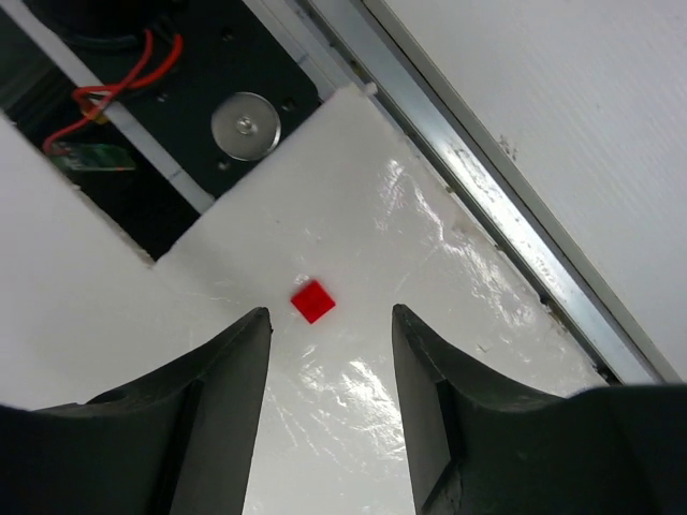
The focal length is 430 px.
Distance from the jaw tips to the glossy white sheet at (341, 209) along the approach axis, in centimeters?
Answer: Approximately 7 cm
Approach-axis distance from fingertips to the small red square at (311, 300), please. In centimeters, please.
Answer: Approximately 4 cm
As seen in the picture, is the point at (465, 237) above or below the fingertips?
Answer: Above
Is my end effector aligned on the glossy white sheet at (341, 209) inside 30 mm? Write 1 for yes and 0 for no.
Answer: 1
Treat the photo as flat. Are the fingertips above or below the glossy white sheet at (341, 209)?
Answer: Below
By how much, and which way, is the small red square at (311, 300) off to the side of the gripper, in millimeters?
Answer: Left 11 mm
